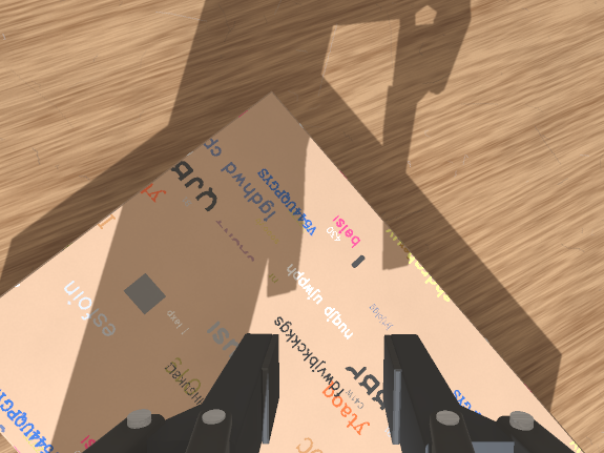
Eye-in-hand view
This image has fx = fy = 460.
1. Quick one: fingertip distance to the box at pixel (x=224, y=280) in cm? Reply in plain English.
From the end effector fingertips to the box it is 5.6 cm.
2. Along the approach axis only, how far from the fingertips to the spot at pixel (x=429, y=20) in cm? Reply in plain English.
In the gripper's forward direction, the gap from the tips to the spot at pixel (x=429, y=20) measures 12.0 cm.
3. Does the spot at pixel (x=193, y=65) lie on the left-hand or right-hand side of the gripper? Reply in plain English.
With the gripper as reference, the spot at pixel (x=193, y=65) sits to the left.
4. Is the spot at pixel (x=429, y=20) right of the gripper or left of it? Reply in plain English.
Aligning the TCP with the spot at pixel (x=429, y=20) requires a shift to the right.
